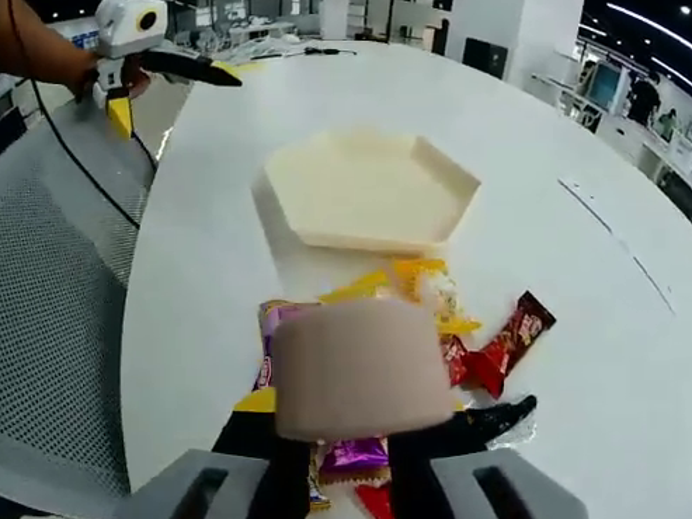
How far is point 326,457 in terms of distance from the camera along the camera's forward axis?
0.426 feet

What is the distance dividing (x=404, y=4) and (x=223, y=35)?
12.471ft

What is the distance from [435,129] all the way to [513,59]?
2.580 metres

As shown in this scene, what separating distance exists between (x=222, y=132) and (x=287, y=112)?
0.402 feet

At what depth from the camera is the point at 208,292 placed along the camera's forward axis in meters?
0.212

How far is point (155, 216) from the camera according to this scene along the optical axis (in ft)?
0.887

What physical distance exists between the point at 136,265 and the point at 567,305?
1.306 feet

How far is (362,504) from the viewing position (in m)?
0.120

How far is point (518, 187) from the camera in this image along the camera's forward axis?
346mm

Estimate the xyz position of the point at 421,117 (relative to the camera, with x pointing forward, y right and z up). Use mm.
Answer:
(488, 139, 262)

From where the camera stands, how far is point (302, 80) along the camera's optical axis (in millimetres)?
637

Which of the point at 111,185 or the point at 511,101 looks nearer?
the point at 111,185

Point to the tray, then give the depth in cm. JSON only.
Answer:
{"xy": [369, 190], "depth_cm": 30.2}

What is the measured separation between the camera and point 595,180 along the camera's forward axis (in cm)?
40.9

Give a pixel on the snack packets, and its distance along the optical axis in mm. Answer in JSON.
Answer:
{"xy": [501, 337], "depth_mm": 184}

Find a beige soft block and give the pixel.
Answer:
[362,366]

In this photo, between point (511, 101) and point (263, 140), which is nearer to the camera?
point (263, 140)

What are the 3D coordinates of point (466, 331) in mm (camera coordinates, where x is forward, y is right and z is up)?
(185, 82, -49)

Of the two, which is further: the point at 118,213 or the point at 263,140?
the point at 263,140

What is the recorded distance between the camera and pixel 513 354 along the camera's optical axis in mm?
174

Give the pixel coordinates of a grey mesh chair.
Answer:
[4, 321]
